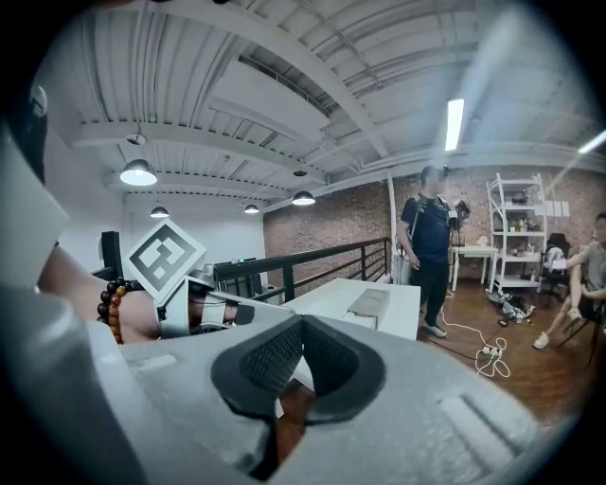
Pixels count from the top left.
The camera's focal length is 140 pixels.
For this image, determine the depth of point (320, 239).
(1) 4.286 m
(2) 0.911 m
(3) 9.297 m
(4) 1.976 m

1

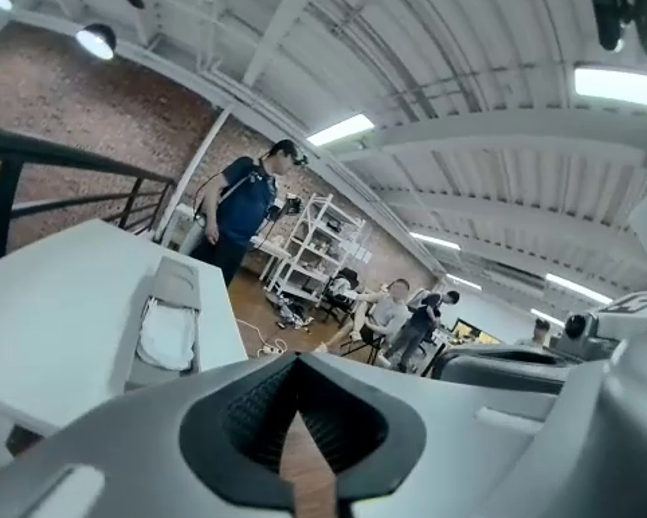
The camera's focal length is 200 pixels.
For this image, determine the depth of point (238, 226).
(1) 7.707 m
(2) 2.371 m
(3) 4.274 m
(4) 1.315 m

4

